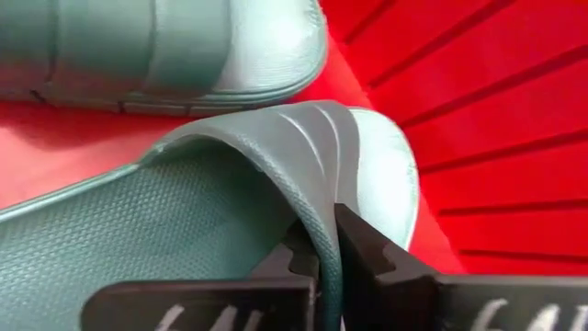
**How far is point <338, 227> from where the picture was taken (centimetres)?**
8.7 centimetres.

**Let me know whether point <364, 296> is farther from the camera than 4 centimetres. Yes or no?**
yes

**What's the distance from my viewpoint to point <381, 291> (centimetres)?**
It's roughly 5.7 centimetres from the lens.

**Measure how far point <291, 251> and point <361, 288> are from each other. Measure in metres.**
Close to 0.018 metres.

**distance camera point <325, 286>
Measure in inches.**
About 2.9 inches.

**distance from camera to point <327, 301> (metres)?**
I'd estimate 0.074 metres.

